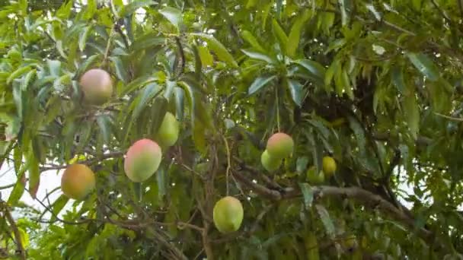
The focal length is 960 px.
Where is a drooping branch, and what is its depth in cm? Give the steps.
Pixel: (343, 192)
Edge pixels: (234, 174), (444, 245)
Apparent size = √((444 - 234)² + (245 - 174)²) = 222 px
True size ≈ 80.3 cm
Distance from the camera = focal length × true size / apparent size = 960 × 80.3 / 222 = 347.2 cm
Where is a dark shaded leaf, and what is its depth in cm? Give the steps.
Pixel: (260, 84)
Edge pixels: (247, 92), (276, 76)
Apparent size = √((276 - 247)² + (92 - 76)²) = 33 px
True size ≈ 9.3 cm
Distance from the camera = focal length × true size / apparent size = 960 × 9.3 / 33 = 270.5 cm
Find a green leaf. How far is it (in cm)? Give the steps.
Pixel: (412, 113)
Edge pixels: (410, 93), (415, 138)
Apparent size = √((415 - 410)² + (138 - 93)²) = 45 px
True size ≈ 13.1 cm
Distance from the camera = focal length × true size / apparent size = 960 × 13.1 / 45 = 279.5 cm
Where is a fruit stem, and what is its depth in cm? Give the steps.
Pixel: (228, 162)
Edge pixels: (223, 135), (228, 195)
Apparent size = √((228 - 223)² + (195 - 135)²) = 60 px
True size ≈ 17.0 cm
Distance from the camera = focal length × true size / apparent size = 960 × 17.0 / 60 = 272.0 cm
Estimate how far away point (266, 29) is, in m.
3.434
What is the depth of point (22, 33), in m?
2.880
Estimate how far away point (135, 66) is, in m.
2.547
